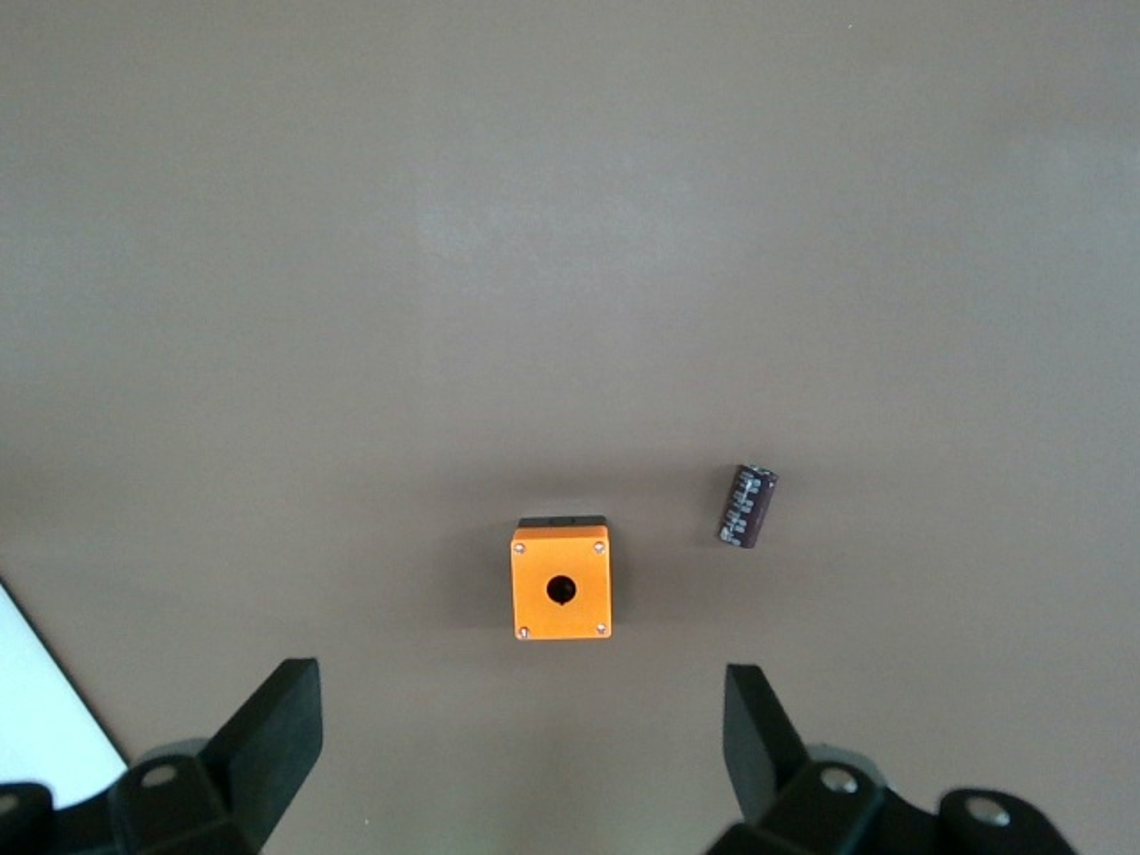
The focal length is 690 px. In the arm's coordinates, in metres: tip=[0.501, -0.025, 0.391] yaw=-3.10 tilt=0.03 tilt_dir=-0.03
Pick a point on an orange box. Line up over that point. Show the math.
Orange box: at (560, 579)
Going straight down, the gripper lands at: (570, 448)
Gap right in the picture ≈ -0.008 m
Gap up in the picture ≈ -0.093 m
Picture right, in the arm's axes = (cos(yaw), sin(yaw)) = (cos(-3.10), sin(-3.10)) = (-0.999, -0.042)
Picture up, in the arm's axes = (-sin(yaw), cos(yaw)) = (0.042, -0.999)
Move = gap right · picture right + gap up · picture up = -0.008 · (-0.999, -0.042) + (-0.093) · (0.042, -0.999) = (0.004, 0.093) m
New position = tip + move = (0.501, -0.025) + (0.004, 0.093) = (0.505, 0.068) m
Length of the move = √(0.004² + 0.093²) = 0.093 m
Lined up before moving (within 0.02 m)? 0.093 ≥ 0.02, so no
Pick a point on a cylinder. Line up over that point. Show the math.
Cylinder: at (747, 506)
Going straight down, the gripper lands at: (570, 448)
Gap right in the picture ≈ 0.137 m
Gap up in the picture ≈ -0.045 m
Picture right, in the arm's axes = (cos(yaw), sin(yaw)) = (cos(-3.10), sin(-3.10)) = (-0.999, -0.042)
Picture up, in the arm's axes = (-sin(yaw), cos(yaw)) = (0.042, -0.999)
Move = gap right · picture right + gap up · picture up = 0.137 · (-0.999, -0.042) + (-0.045) · (0.042, -0.999) = (-0.139, 0.039) m
New position = tip + move = (0.501, -0.025) + (-0.139, 0.039) = (0.362, 0.014) m
Length of the move = √((-0.139)² + 0.039²) = 0.144 m
Lined up before moving (within 0.02 m)? 0.144 ≥ 0.02, so no
